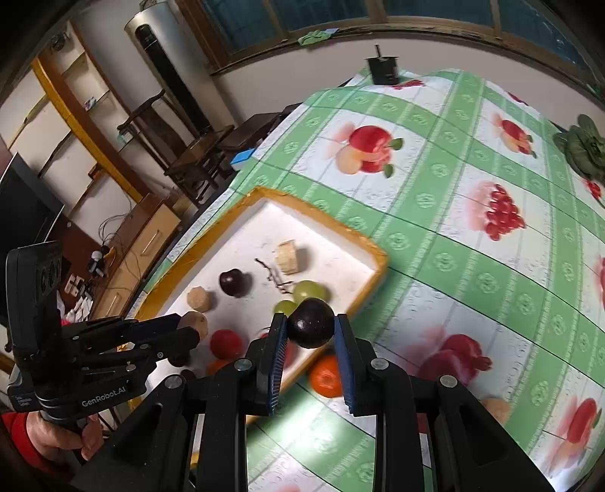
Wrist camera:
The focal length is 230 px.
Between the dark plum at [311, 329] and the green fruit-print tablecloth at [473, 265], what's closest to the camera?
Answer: Looks like the dark plum.
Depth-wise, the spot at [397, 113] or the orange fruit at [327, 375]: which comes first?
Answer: The orange fruit at [327, 375] is nearer the lens.
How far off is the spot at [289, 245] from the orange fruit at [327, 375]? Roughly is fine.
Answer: I'd say 12 centimetres.
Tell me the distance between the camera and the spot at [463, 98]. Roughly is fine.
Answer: It's roughly 26 centimetres from the lens.
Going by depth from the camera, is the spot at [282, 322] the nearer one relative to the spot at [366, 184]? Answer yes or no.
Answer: Yes.
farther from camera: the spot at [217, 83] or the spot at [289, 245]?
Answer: The spot at [217, 83], I'd say.
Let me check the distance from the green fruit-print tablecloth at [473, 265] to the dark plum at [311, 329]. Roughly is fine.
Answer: Estimated: 17 centimetres.
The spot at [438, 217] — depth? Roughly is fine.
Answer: 22 centimetres from the camera.
